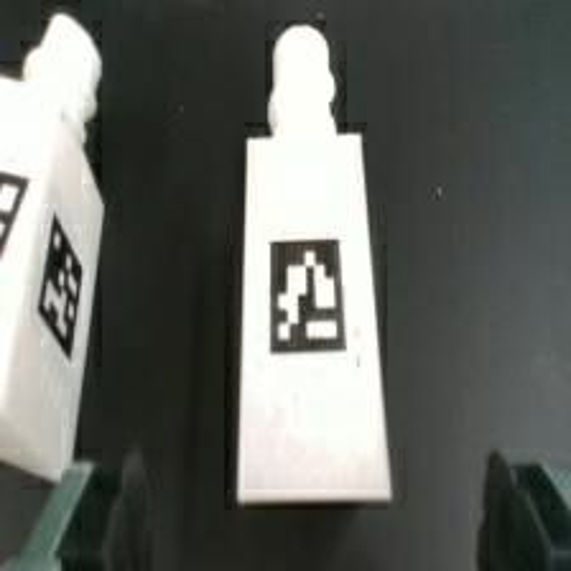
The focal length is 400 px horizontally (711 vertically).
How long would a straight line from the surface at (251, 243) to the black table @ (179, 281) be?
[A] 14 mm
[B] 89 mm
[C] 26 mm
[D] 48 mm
[D]
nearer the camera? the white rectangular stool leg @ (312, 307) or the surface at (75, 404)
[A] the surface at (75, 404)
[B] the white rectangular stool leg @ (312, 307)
[B]
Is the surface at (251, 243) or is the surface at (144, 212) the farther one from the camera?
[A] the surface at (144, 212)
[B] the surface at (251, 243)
[A]
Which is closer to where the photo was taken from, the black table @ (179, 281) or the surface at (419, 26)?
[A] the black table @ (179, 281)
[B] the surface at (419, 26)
[A]
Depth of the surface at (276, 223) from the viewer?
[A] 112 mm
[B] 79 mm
[A]
